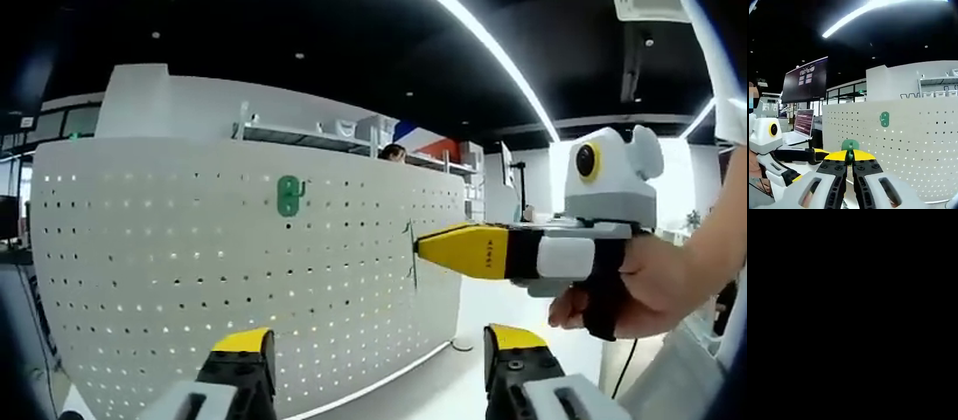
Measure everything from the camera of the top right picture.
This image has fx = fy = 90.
The mounted hook at (884, 119) farther than the green hook assembly at (850, 148) by, in centimetres? Digits only. -> 14.3
quick check: the spot at pixel (868, 97) or the spot at pixel (900, 170) closer to cam? -> spot at pixel (900, 170)
which of the plate at (921, 143) and the dark wall screen at (806, 80) does the camera see from farther away -> dark wall screen
Estimate, in the real 3D scene, the distance from the spot at pixel (804, 75) to the dark wall screen at (806, 80). In centimetres, please. Digits only. -> 6.4
How far into the scene is the laptop at (803, 124), counting from the camera, in centimetres? Digits only. -> 74.1
